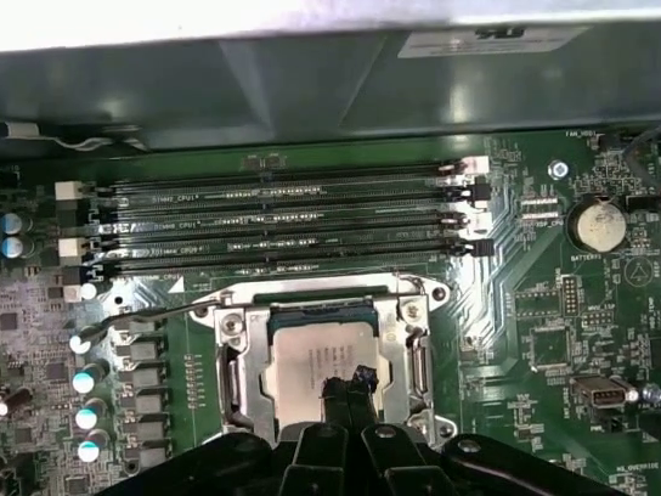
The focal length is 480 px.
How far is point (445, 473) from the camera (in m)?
0.099
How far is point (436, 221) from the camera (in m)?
0.191
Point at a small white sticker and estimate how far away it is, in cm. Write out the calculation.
Position in the image: (506, 40)
Edges: (404, 44), (578, 36)
Size in pixels = sqrt((578 - 404)^2 + (44 - 36)^2) = 174 px
Physical size: about 3.0 cm
Distance from the camera = focal length * physical size / size in pixels = 480 * 3.0 / 174 = 8.3 cm
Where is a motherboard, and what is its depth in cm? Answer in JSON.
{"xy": [525, 235], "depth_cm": 19.6}
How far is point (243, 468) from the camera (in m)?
0.095
